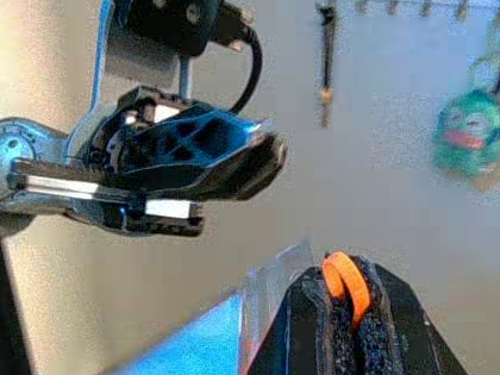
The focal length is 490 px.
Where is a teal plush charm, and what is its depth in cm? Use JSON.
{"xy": [470, 124], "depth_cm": 56.8}
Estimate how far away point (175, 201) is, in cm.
19.0
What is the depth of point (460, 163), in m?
0.578
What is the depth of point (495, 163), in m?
0.554
